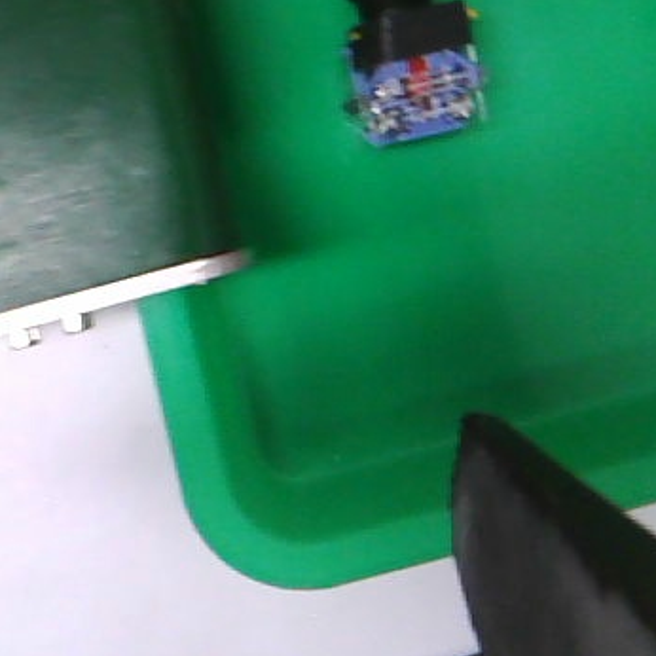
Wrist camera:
(1) Tell me whether the button at 400,10 needs to go down or up in the image to reach the bright green tray at 590,287.
Solution: Down.
(2) Going by the image alone, is the bright green tray at 590,287 on the right or the left of the button at 400,10?
Solution: Right.
